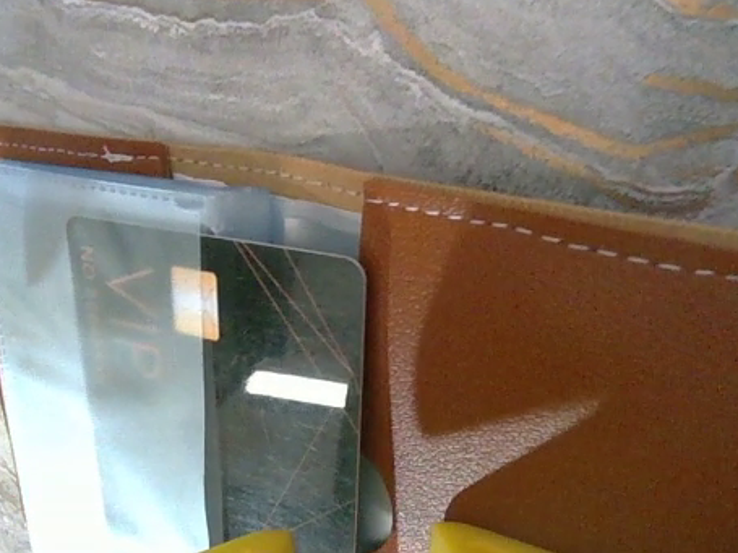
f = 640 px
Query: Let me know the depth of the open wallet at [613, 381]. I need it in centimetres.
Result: Estimated at 7.4 cm.
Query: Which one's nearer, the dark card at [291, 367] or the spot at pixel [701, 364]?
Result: It's the spot at pixel [701, 364].
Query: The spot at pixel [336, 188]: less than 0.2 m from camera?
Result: Yep
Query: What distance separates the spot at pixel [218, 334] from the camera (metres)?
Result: 0.096 m.
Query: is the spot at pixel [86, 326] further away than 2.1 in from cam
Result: Yep
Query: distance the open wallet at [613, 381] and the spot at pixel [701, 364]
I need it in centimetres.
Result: It comes to 0.9 cm.
